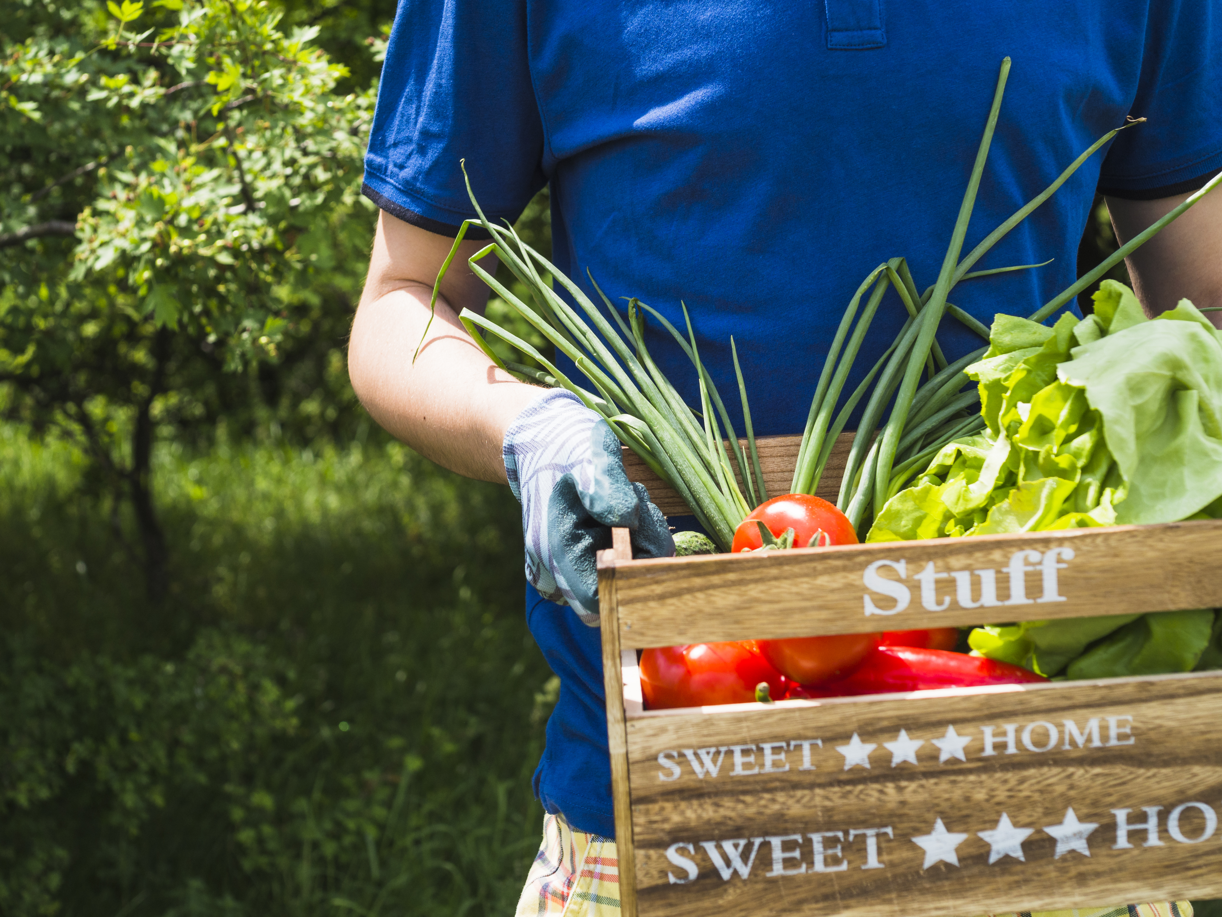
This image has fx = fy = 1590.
Subtracting the depth of the red tomato at x=706, y=675 from that of the short sleeve cuff at x=423, y=209 gives 26.8 cm.
Looking through the camera, the gardening glove at x=576, y=499 is about 102.8 cm away.
In the real scene, the gardening glove at x=576, y=499 and the red tomato at x=706, y=675 are separated by 14.3 cm, point to point.
The segment joining the short sleeve cuff at x=423, y=209 and point x=767, y=75 has a length of 30.4 cm.
Point x=658, y=578 sits 93.9 cm from the camera.
Between point x=767, y=75 and point x=928, y=593, the one lying at greater depth is point x=767, y=75.
The distance between the lens and point x=820, y=762 is 94.8 cm.
